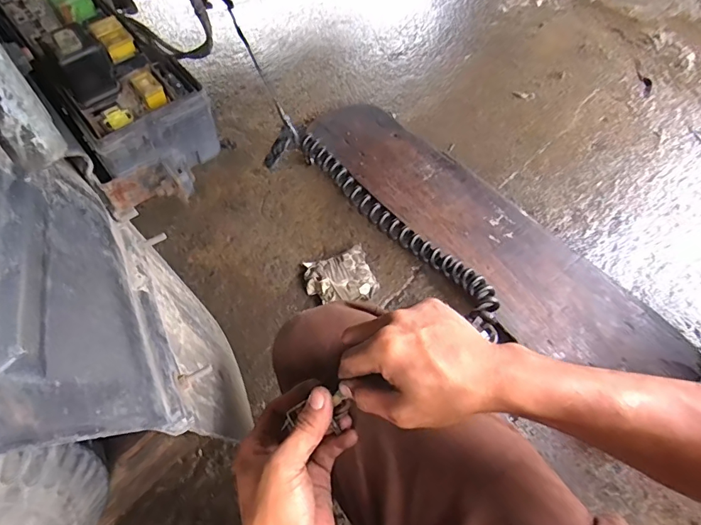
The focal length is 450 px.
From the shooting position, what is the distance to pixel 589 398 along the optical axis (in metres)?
0.310

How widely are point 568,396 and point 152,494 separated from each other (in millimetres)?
620

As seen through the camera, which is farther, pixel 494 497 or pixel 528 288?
pixel 528 288

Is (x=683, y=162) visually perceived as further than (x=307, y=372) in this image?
Yes

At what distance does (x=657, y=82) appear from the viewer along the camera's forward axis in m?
1.538

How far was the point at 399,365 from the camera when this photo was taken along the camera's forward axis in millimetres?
322

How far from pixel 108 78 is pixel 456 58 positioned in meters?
1.359

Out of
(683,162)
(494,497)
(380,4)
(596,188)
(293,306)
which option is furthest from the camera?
(380,4)

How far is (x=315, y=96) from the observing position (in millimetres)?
1271

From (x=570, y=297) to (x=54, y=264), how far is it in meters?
0.889

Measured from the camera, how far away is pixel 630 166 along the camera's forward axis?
126.2 cm

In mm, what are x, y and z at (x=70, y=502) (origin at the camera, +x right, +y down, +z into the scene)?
(-251, 215, 392)

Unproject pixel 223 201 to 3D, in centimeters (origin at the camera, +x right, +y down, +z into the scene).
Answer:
(-28.7, -13.8, 100.2)

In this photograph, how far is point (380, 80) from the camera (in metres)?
1.346

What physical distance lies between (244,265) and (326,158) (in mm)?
420

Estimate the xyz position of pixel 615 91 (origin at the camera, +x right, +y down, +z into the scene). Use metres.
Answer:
(0.844, -0.548, 1.488)

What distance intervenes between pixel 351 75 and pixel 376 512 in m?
1.227

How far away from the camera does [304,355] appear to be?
0.420 m

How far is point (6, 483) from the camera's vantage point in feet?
0.977

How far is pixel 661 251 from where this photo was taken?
3.527 feet

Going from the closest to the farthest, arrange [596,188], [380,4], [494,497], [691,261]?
[494,497] < [691,261] < [596,188] < [380,4]

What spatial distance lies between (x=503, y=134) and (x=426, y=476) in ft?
3.630

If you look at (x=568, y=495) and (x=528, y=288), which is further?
(x=528, y=288)
